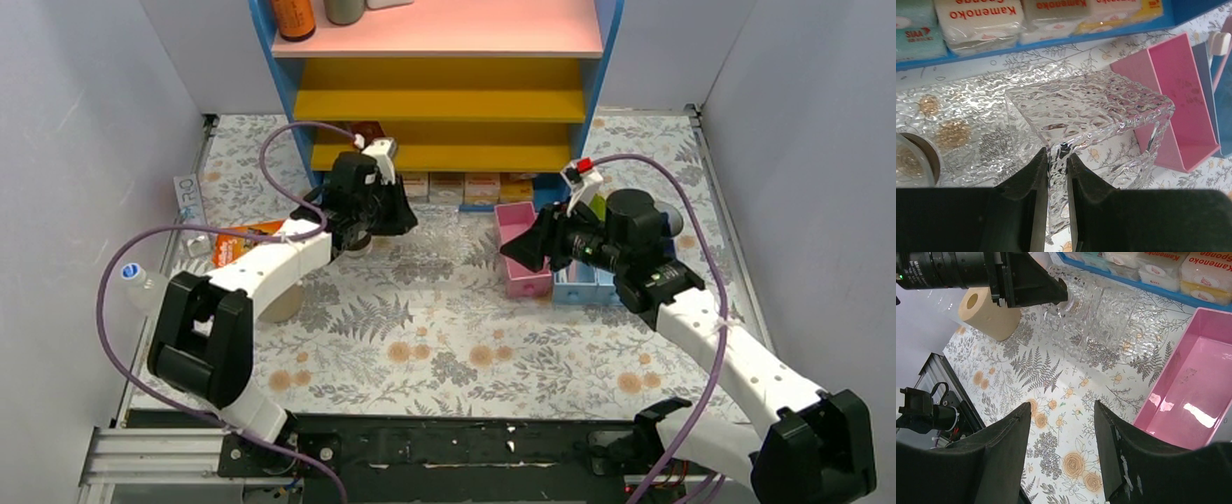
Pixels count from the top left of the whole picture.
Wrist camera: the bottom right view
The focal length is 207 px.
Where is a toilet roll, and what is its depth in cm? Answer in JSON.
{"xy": [985, 309], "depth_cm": 45.2}
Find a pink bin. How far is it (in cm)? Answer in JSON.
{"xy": [1190, 378], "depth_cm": 28.6}
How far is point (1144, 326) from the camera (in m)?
0.347
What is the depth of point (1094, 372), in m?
0.373
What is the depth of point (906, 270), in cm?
22.5
